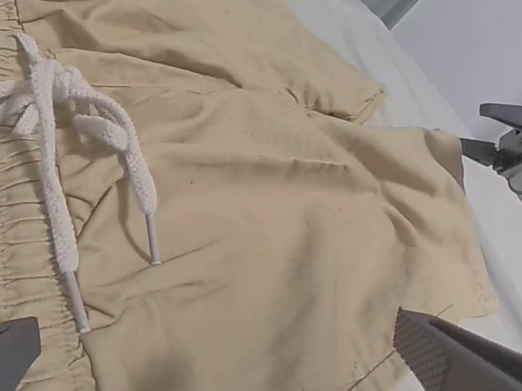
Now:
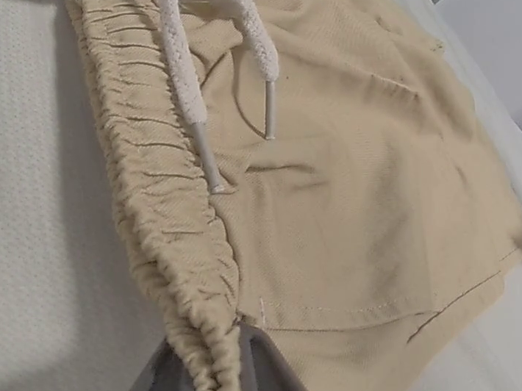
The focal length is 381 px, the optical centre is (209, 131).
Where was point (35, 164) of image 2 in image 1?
out of view
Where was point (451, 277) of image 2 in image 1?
[372, 345]
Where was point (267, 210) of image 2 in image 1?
[158, 328]
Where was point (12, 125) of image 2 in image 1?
out of view
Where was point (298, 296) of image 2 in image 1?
out of view
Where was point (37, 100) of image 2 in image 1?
out of view
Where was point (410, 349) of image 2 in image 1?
out of view
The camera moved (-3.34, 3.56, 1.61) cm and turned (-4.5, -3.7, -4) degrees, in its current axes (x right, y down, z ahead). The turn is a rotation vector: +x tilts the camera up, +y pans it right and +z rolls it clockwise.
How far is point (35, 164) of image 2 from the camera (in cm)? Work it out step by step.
Same point in image 1: out of view, so can't triangulate
Depth by eye ≈ 9.7 cm
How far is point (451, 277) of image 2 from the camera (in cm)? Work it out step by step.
Same point in image 1: (372, 345)
Lens distortion: too large to triangulate
Depth by eye ≈ 18.0 cm
